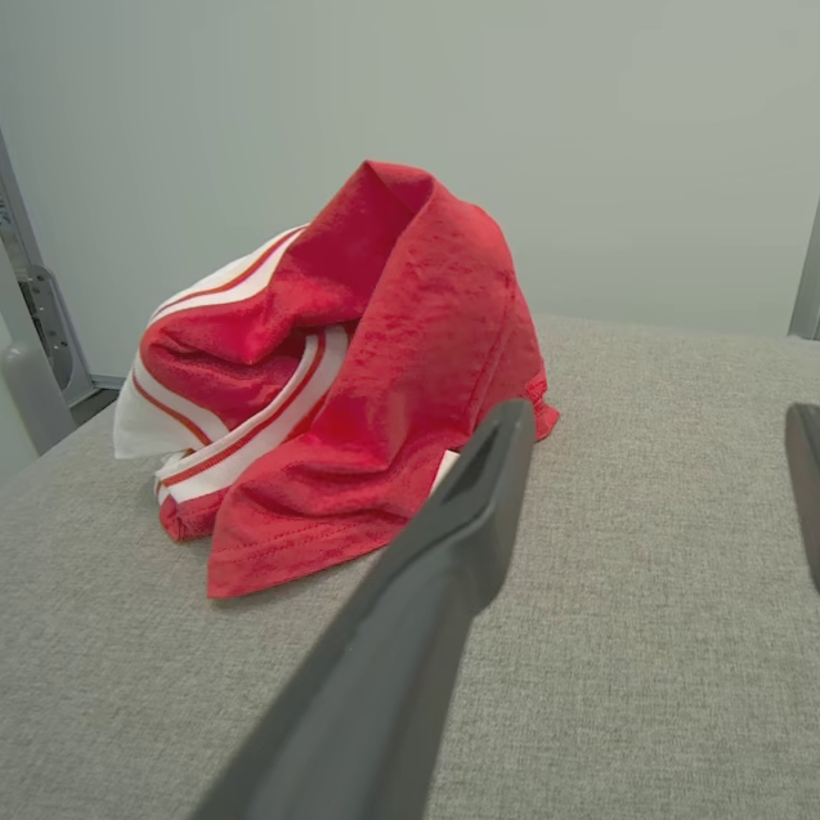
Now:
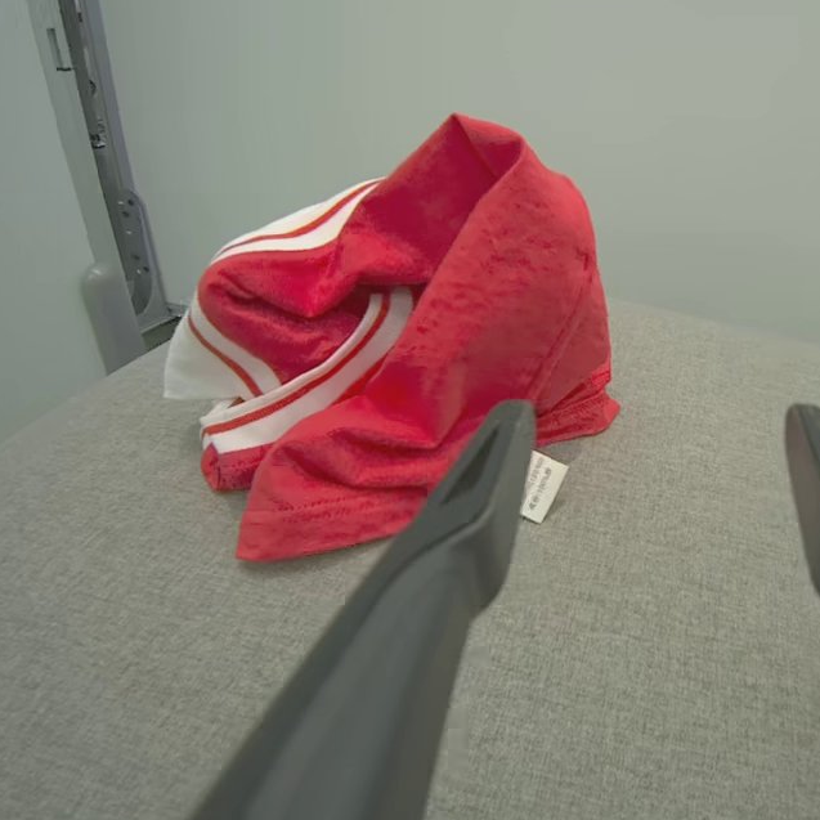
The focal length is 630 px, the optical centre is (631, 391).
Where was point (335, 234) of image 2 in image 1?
[265, 283]
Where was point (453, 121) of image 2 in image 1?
[366, 167]
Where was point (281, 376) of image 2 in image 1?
[228, 423]
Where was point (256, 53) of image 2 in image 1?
[157, 113]
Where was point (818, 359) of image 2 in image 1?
[740, 346]
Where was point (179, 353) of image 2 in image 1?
[126, 413]
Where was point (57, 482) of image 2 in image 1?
[17, 554]
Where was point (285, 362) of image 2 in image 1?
[231, 409]
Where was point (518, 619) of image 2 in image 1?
[484, 615]
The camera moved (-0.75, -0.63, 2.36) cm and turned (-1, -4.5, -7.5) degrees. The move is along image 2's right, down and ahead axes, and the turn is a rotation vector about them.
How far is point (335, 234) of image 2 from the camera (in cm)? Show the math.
Match in image 1: (265, 283)
Lens distortion: small
With the camera's turn undone = (265, 283) rotated by (1, 4.5, 7.5) degrees = (344, 234)
Parallax in x = 344 - 335 = 9 px, too small to triangulate
Estimated depth ~ 25.7 cm
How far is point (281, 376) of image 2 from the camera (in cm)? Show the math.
Match in image 1: (228, 423)
Lens distortion: small
With the camera's turn undone = (228, 423) rotated by (1, 4.5, 7.5) degrees = (294, 363)
Parallax in x = 294 - 281 = 13 px
Pixels from centre = 294 - 631 = -337 px
Depth = (focal length * move right - pixels from centre * move ahead) / parallax = (630 * (-0.75) - (-337) * 2.36) / 13 = (-472.5 - (-795.32)) / 13 = 322.82 / 13 = 24.8 cm
